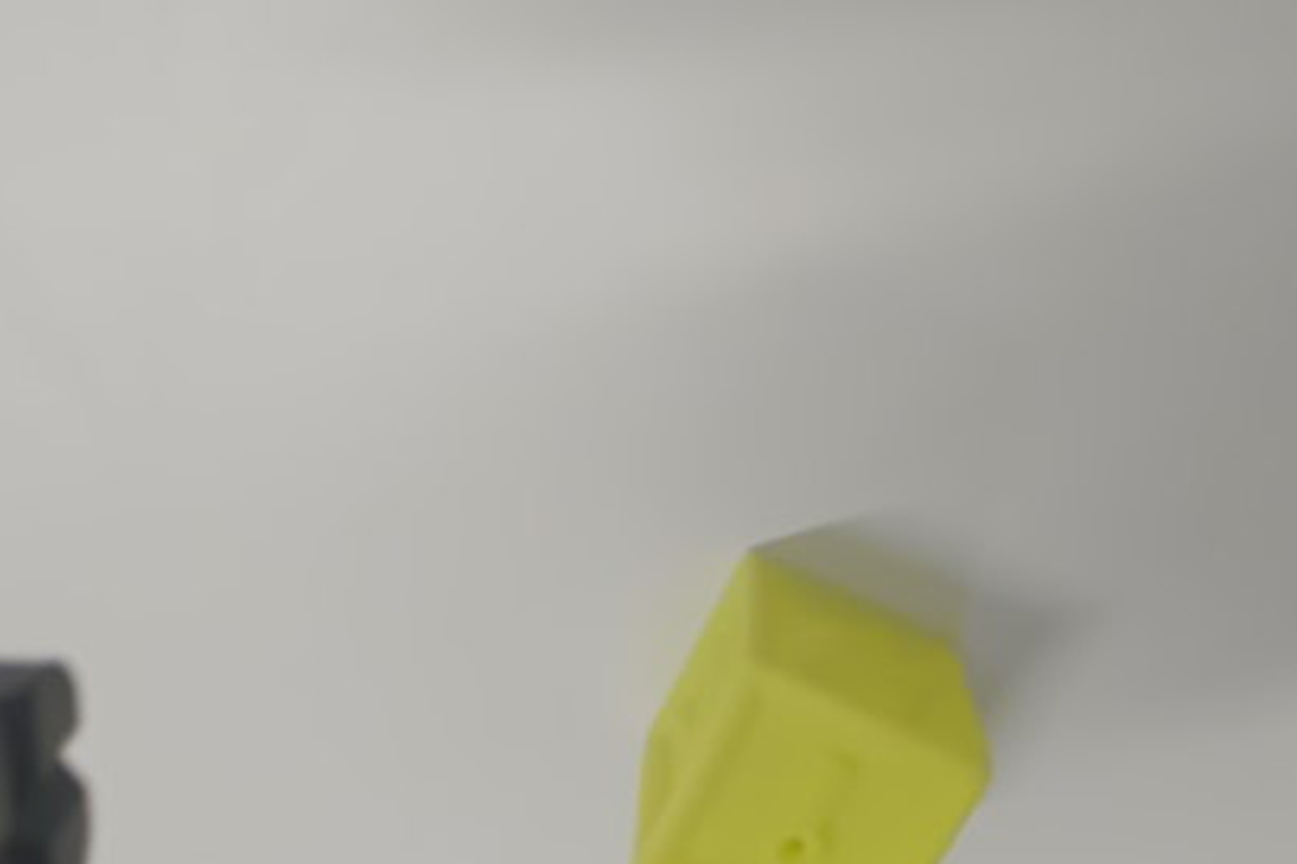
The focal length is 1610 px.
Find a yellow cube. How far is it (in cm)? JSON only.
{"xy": [814, 776], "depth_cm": 32.1}
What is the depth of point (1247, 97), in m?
0.341
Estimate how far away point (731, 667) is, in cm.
32.4
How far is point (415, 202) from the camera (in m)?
0.346
